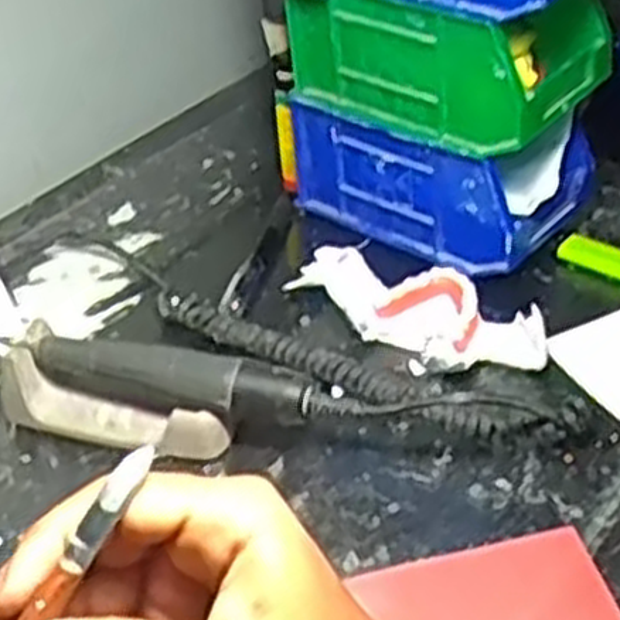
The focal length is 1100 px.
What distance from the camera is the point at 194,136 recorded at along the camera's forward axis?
821 mm

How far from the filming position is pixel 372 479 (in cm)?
54.3

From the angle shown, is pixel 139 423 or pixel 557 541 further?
pixel 139 423

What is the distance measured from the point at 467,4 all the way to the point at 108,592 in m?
0.349

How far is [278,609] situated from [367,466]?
8.52 inches

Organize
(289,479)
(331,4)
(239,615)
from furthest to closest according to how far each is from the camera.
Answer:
1. (331,4)
2. (289,479)
3. (239,615)

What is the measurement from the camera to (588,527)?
0.518m

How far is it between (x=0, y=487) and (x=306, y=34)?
1.022 feet

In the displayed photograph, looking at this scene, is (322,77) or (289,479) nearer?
(289,479)

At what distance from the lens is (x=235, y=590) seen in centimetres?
34.9

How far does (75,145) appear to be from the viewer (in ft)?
2.892

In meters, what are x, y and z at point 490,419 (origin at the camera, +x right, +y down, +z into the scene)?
(0.089, 0.054, 0.550)

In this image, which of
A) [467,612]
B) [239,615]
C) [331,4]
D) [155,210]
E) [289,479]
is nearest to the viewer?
[239,615]

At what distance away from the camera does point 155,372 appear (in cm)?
55.1

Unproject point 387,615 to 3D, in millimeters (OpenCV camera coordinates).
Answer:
(33, 131, 482)

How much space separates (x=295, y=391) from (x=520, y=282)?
18.4 centimetres

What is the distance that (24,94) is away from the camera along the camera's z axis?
85.6 centimetres

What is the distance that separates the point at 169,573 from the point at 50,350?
9.16 inches

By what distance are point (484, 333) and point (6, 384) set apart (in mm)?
257

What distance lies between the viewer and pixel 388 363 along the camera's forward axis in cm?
61.8

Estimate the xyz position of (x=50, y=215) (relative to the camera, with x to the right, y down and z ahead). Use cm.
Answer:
(-17.7, -6.4, 74.8)

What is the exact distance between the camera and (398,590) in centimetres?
48.6

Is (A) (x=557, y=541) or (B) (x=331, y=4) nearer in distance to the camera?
(A) (x=557, y=541)
